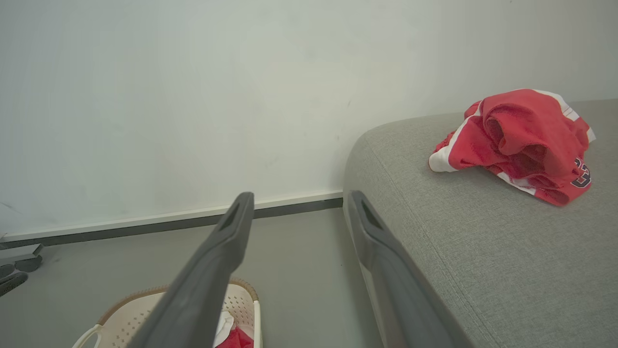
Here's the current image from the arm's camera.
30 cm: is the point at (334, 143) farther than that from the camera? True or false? true
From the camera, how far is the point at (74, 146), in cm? ~62.0 cm
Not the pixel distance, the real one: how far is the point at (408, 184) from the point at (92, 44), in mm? ~731 mm
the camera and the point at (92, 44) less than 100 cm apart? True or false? true
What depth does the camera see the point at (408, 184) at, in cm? ~37.2 cm
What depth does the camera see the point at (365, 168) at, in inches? ~18.8 in
